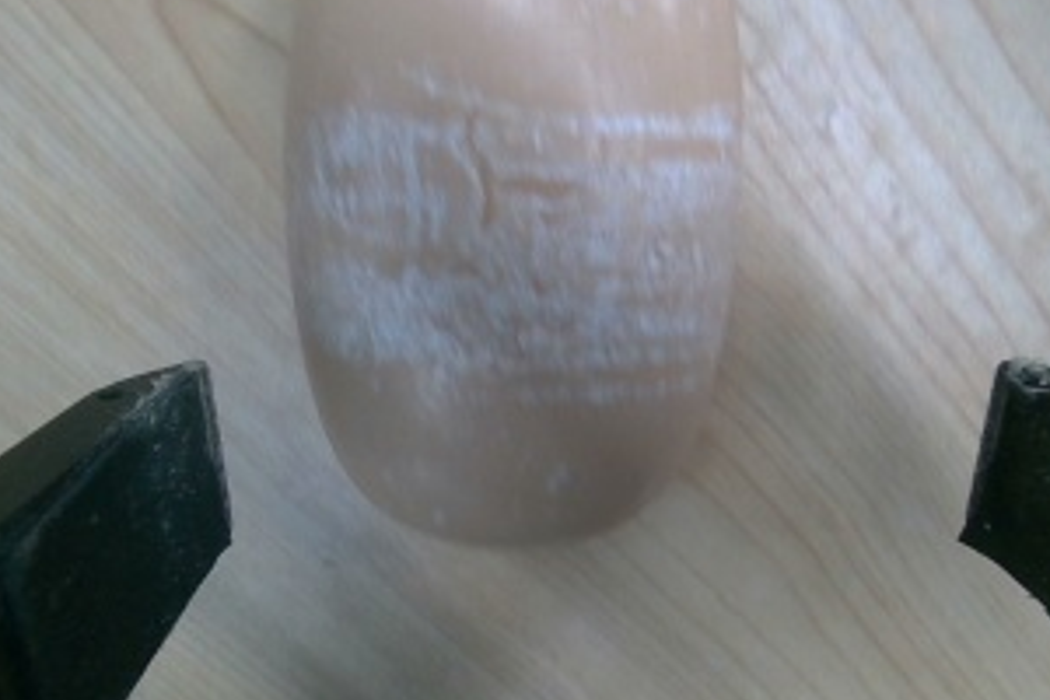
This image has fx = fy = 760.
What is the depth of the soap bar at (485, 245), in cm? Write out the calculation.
True span ≈ 5.5 cm
Opposite edges: (288, 245), (733, 245)
Span in pixels = 733 − 288 = 445 px
Depth = focal length × true span ÷ span in pixels = 760 × 5.5 ÷ 445 = 9.4 cm
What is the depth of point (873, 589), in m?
0.127
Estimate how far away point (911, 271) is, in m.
0.111
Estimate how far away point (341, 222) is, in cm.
9.1
